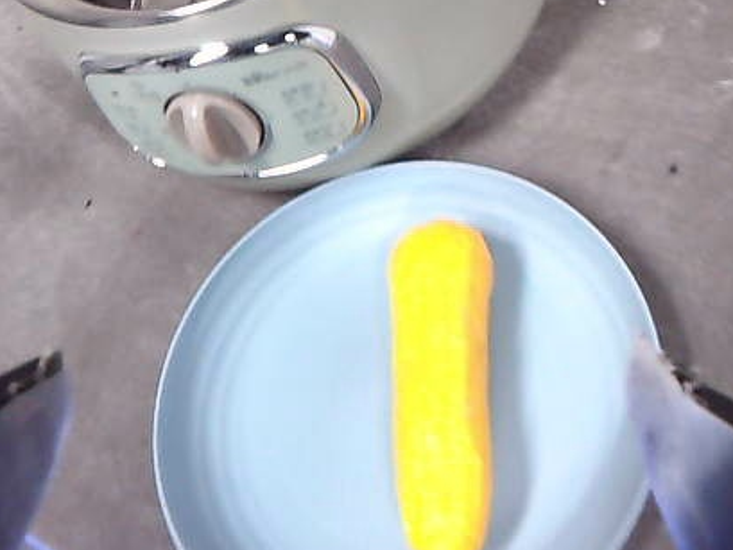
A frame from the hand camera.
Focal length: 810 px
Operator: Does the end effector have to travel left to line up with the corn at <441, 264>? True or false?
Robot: False
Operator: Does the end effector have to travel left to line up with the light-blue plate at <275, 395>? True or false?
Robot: True
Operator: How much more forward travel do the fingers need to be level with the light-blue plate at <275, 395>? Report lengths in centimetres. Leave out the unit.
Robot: 18.1
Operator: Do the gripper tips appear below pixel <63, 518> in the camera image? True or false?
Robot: False
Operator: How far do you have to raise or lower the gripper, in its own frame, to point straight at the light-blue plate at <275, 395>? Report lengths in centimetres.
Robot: down 12.4
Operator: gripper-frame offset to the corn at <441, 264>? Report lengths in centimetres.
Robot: right 3.4, then down 5.6, then forward 16.7
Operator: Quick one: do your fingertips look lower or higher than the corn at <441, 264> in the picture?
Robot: Lower
